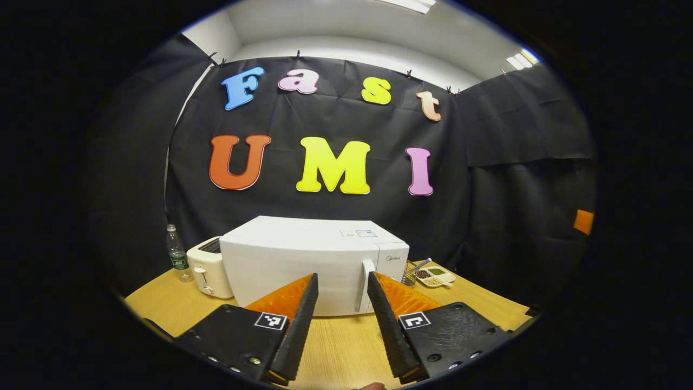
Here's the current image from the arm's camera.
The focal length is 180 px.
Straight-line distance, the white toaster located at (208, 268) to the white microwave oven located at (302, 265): 10.2 inches.
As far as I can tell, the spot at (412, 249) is 32.8 inches from the camera.
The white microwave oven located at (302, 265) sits 11.7 inches from the camera.
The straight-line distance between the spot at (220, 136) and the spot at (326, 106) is 22.0 inches.
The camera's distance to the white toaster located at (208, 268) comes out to 11.4 inches.
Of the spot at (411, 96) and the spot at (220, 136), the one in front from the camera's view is the spot at (220, 136).
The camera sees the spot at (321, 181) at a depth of 30.0 inches.
